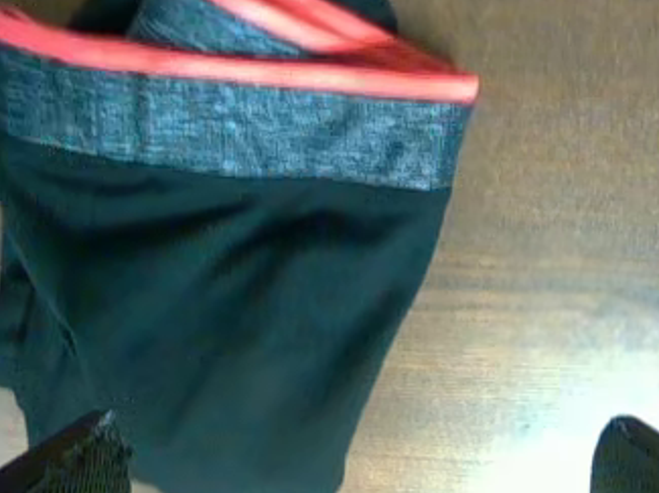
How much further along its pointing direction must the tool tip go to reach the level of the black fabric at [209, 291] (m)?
0.173
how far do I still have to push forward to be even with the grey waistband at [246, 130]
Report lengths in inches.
7.6
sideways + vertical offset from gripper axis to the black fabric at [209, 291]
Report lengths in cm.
6.6 to the left, then 8.1 down
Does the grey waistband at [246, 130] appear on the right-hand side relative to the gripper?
no
